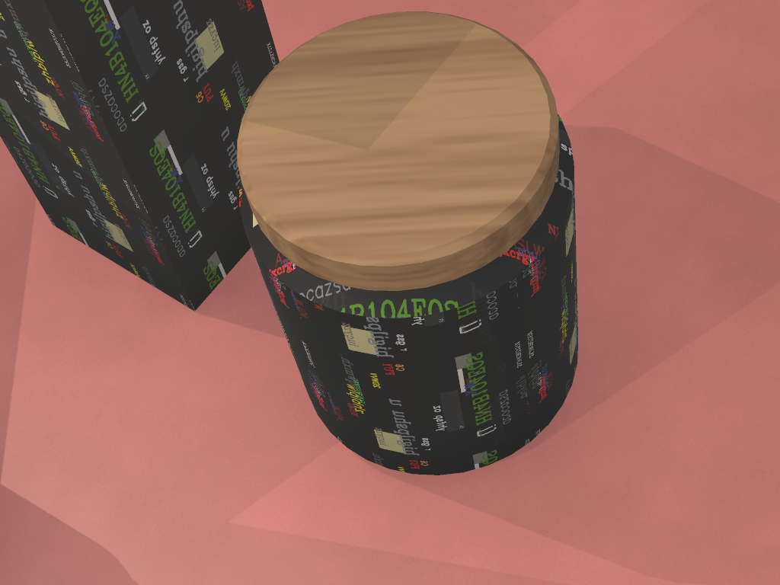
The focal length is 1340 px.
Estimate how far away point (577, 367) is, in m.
0.430
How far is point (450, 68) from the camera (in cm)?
34.6
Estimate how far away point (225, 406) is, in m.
0.439
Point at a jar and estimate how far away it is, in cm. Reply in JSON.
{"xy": [417, 236], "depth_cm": 31.9}
